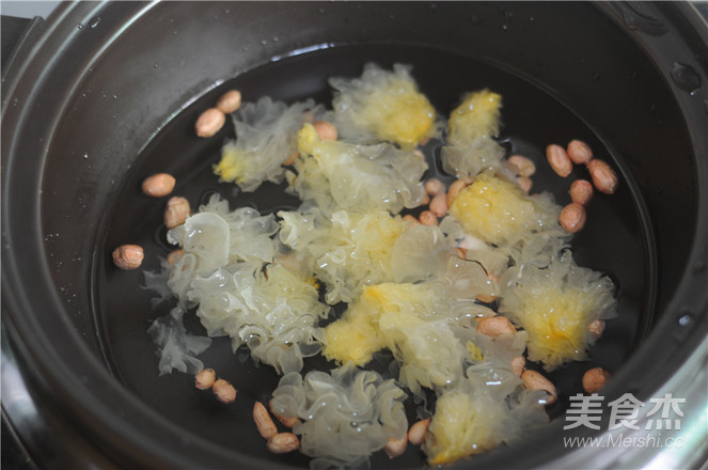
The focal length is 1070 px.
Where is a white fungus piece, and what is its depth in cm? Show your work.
Position in the image: (245, 285)
Edge pixels: (191, 217), (304, 356)
Apparent size = √((304 - 191)² + (356 - 217)²) = 179 px
Real size ≈ 7.2 cm
Distance = focal length · real size / apparent size = 1070 · 7.2 / 179 = 43.0 cm
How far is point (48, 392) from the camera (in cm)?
35.5
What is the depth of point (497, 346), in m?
0.41
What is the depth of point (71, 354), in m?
0.36
